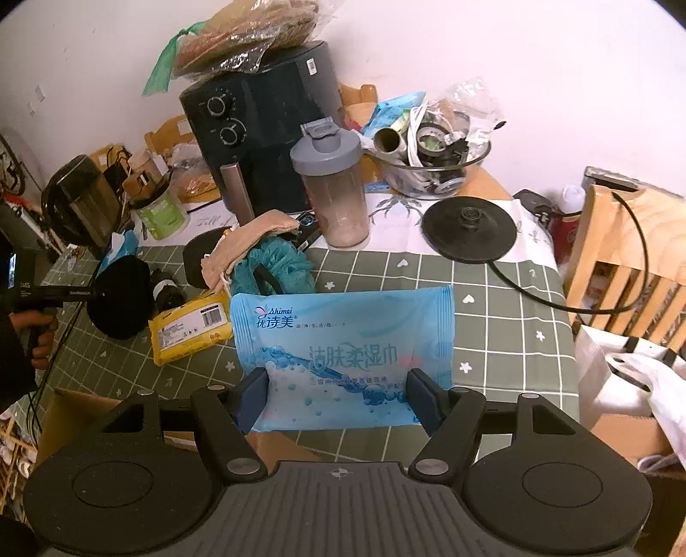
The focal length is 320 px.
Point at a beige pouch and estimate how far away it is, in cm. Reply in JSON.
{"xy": [249, 244], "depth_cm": 32.4}
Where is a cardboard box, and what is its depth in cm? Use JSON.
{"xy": [82, 411], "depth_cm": 23.6}
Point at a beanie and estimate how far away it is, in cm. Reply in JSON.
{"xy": [122, 296], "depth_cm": 42.2}
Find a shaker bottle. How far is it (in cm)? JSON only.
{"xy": [335, 189], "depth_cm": 37.8}
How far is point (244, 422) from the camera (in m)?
0.105
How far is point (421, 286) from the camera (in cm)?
40.7
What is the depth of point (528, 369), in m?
0.307
